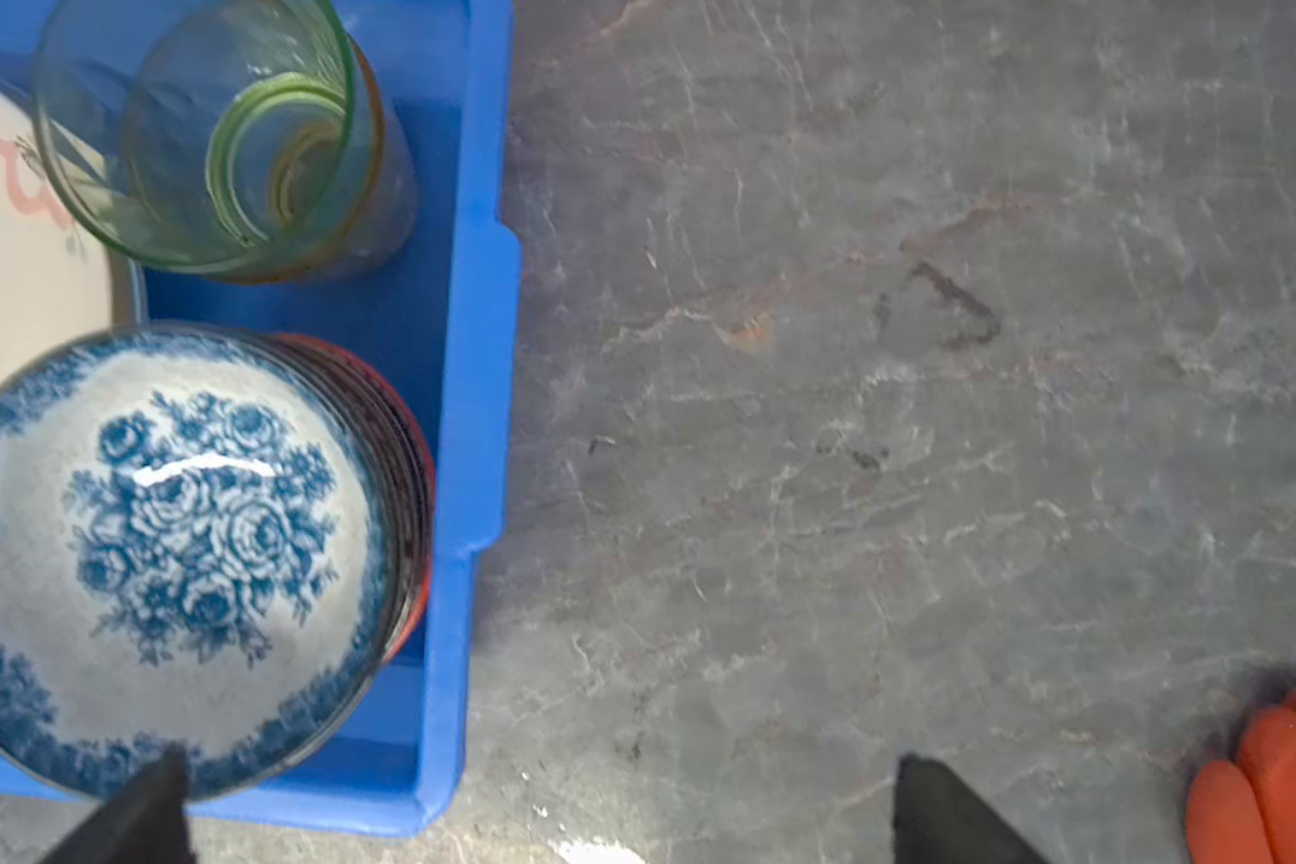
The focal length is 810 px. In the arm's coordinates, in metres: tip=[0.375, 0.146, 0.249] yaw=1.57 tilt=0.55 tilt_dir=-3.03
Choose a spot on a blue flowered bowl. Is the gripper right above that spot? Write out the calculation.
Blue flowered bowl: at (162, 559)
Spot straight below the gripper: (571, 528)
Error right in the picture ≈ -0.125 m
Error up in the picture ≈ 0.001 m
Picture right, in the arm's axes = (cos(yaw), sin(yaw)) = (cos(1.57), sin(1.57)) = (0.001, 1.000)
Picture up, in the arm's axes = (-sin(yaw), cos(yaw)) = (-1.000, 0.001)
Move = error right × picture right + error up × picture up = -0.125 × (0.001, 1.000) + 0.001 × (-1.000, 0.001) = (-0.001, -0.125) m
New position = tip + move = (0.375, 0.146) + (-0.001, -0.125) = (0.374, 0.021) m
Length of the move = √((-0.001)² + (-0.125)²) = 0.125 m
Lined up (within 0.02 m)? 0.125 ≥ 0.02, so no
